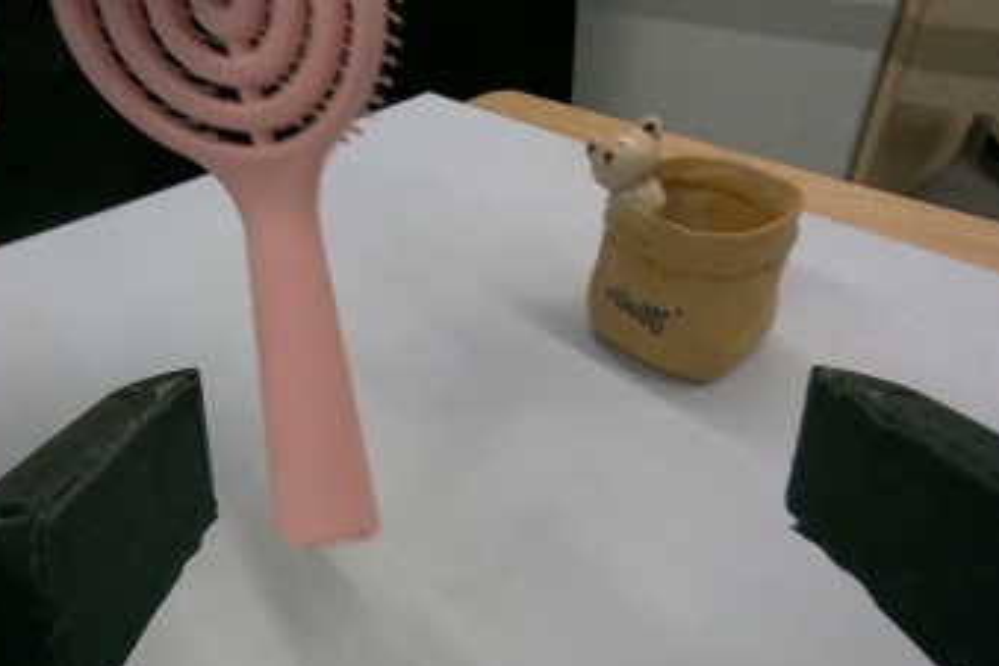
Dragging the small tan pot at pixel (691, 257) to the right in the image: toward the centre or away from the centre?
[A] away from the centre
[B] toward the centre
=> [A]
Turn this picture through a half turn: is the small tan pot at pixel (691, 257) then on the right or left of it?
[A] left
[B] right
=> [A]
